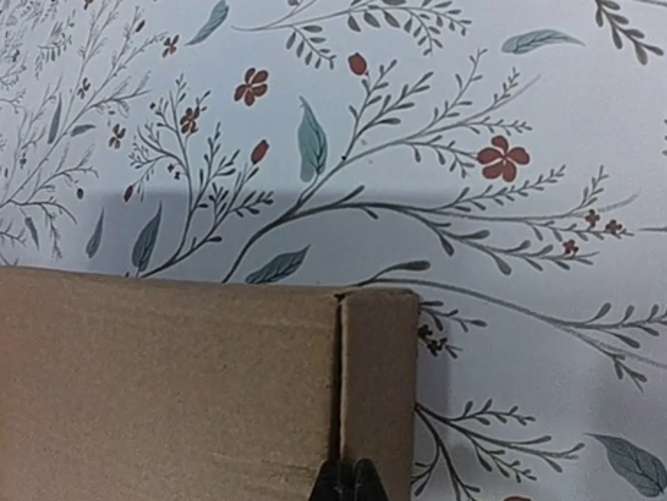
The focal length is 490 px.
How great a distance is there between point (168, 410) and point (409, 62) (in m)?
0.128

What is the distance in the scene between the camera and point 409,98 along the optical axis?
152 mm

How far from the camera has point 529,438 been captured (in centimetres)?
12.3

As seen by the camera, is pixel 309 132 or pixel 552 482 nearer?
pixel 552 482

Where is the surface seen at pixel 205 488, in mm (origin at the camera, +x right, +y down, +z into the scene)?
(-31, 59, 109)

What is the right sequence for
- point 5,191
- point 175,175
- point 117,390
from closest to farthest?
1. point 117,390
2. point 175,175
3. point 5,191

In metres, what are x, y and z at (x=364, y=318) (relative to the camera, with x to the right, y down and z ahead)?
(0.007, 0.015, 0.107)

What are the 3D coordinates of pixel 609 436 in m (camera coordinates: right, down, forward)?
(0.074, 0.051, 0.112)

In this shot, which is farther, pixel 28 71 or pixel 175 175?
pixel 28 71

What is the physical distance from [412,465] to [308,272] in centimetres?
7.1

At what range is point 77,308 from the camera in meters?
0.135

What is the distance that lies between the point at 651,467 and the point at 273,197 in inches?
5.91

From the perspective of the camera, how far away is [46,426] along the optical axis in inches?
5.43

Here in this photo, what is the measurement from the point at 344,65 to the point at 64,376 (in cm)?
14.0

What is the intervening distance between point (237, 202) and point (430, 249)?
79 mm

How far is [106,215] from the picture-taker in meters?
0.232

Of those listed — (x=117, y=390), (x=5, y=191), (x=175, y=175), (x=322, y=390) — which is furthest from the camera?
(x=5, y=191)

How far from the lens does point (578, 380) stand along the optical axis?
0.387 ft

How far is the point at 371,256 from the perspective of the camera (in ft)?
0.504

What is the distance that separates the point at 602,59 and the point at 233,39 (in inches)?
5.86

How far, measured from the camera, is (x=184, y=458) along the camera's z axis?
11.2 cm

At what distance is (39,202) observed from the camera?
10.94 inches

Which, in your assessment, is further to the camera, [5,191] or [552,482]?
[5,191]
